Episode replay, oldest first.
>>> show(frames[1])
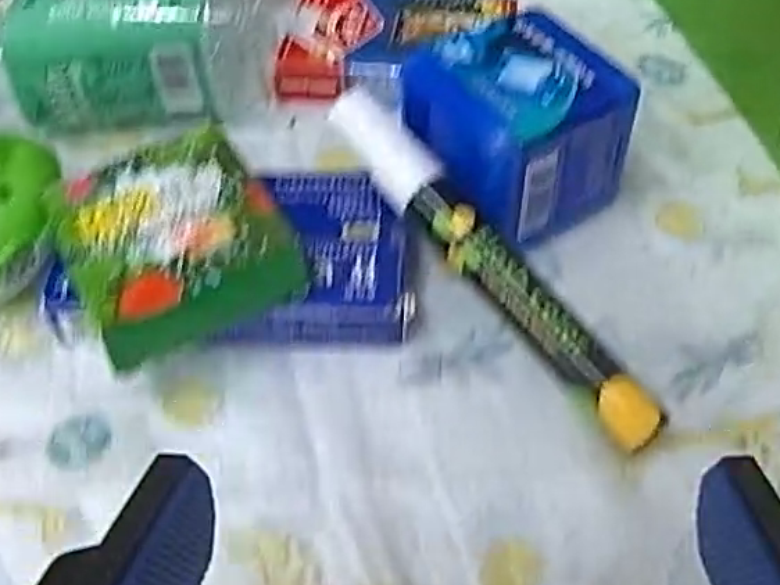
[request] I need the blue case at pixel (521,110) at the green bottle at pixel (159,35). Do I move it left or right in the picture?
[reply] Left.
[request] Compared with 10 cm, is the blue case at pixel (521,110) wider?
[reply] Nope.
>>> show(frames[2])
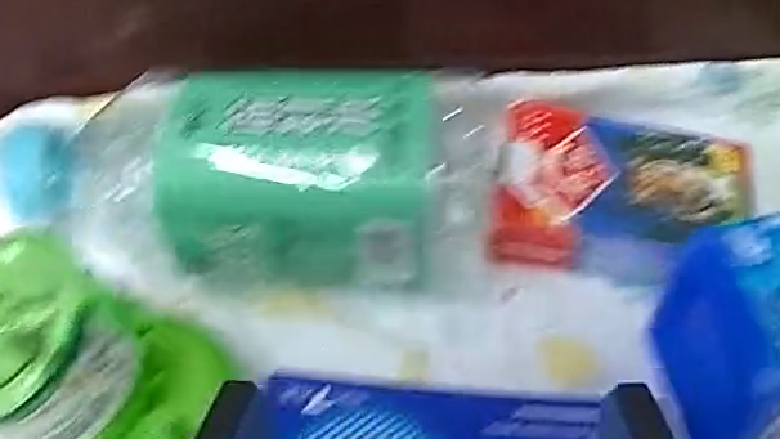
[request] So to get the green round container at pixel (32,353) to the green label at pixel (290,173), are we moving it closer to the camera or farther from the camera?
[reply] Farther.
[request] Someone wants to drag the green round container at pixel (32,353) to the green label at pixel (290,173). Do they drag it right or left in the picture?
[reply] Right.
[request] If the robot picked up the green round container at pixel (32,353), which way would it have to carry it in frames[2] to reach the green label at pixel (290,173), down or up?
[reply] Up.
